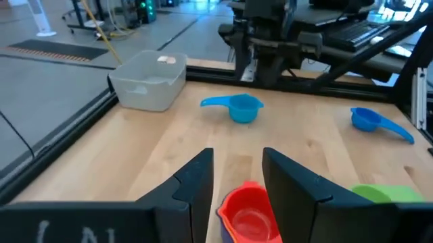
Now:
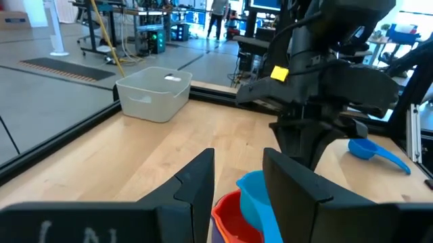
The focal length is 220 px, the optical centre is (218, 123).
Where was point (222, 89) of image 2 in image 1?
[219, 66]
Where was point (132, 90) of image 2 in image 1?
[127, 83]
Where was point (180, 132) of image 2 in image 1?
[181, 120]
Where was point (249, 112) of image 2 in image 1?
[250, 90]
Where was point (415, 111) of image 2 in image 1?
[421, 75]
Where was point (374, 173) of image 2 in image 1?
[377, 145]
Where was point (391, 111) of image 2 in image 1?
[396, 75]
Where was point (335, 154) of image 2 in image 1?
[337, 127]
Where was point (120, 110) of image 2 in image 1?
[118, 102]
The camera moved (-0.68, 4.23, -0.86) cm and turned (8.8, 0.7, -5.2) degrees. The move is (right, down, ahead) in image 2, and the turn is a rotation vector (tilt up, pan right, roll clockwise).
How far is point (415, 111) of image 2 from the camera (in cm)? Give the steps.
Same point in image 1: (421, 75)
Lens distortion: small
Corrected for the turn = (421, 75) rotated by (-8.8, -0.7, 5.2) degrees = (415, 128)
Shift in y = 128 - 111 = 17 px
Pixels from centre = 128 - 123 = 5 px
Depth = (focal length * move down - pixels from centre * move ahead) / shift = (220 * 4.23 - 5 * (-0.86)) / 17 = (930.6 - (-4.3)) / 17 = 934.9 / 17 = 55.0 cm
